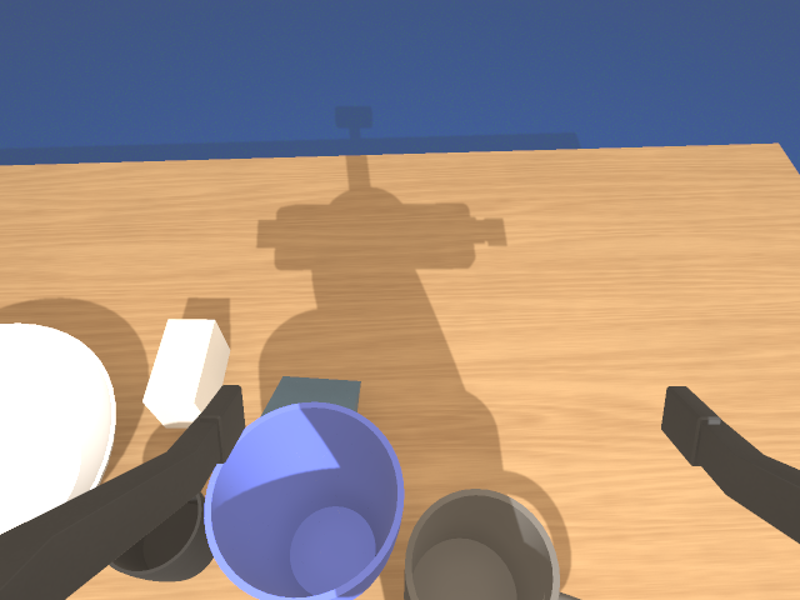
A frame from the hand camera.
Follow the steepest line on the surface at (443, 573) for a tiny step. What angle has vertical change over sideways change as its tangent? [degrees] 0
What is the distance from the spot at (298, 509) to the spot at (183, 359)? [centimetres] 12.1
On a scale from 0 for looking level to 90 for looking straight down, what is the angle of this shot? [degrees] 55
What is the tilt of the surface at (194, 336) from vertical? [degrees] 90
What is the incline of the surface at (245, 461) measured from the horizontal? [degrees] 86
